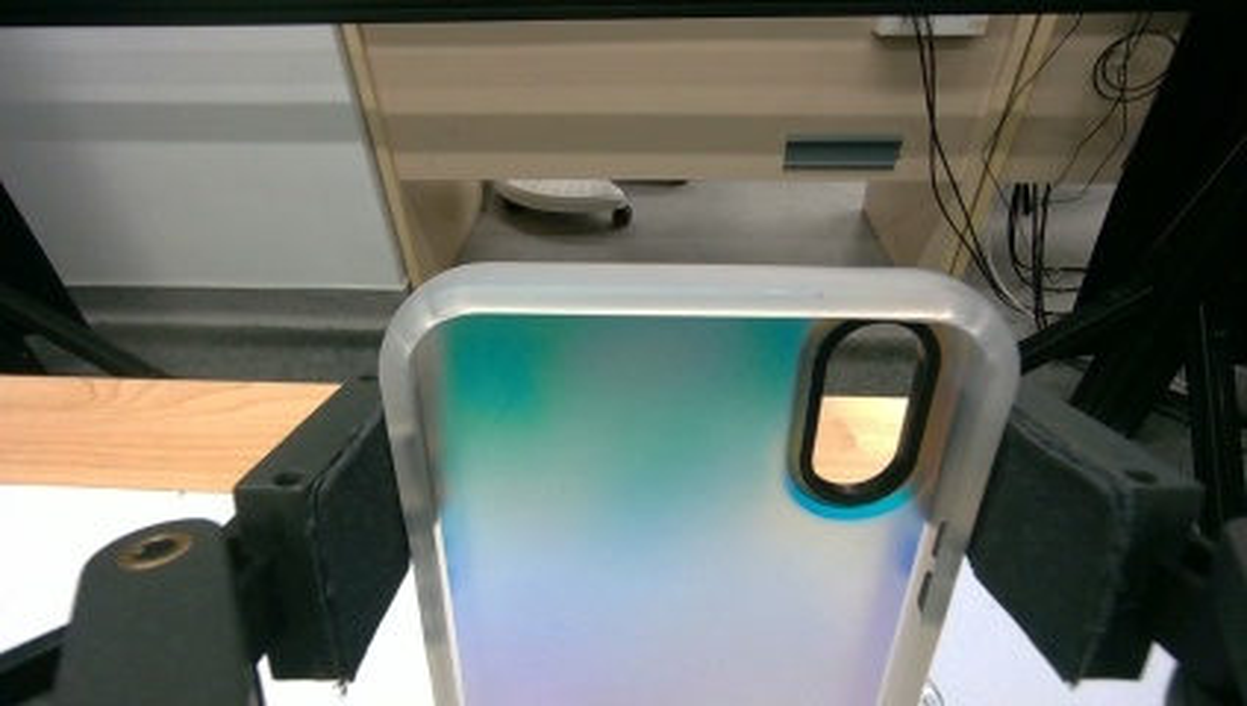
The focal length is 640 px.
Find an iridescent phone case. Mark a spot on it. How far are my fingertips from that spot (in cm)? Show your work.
Where the fingertips would meet: pixel (672, 389), depth ~ 11.2 cm
Iridescent phone case: pixel (651, 569), depth ~ 8.5 cm
Ahead = object depth - fingertip depth = 8.5 - 11.2 = -2.7 cm
Right of the fingertips ~ -0.5 cm
Down from the fingertips ~ 2.2 cm
Straight-line distance = sqrt(ahead**2 + right**2 + down**2) = sqrt((-2.7)**2 + (-0.5)**2 + 2.2**2) = 3.5 cm
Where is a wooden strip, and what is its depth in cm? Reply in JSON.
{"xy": [98, 433], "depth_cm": 33.9}
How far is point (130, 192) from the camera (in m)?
1.334
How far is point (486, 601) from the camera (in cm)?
8.4
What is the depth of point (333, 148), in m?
1.253
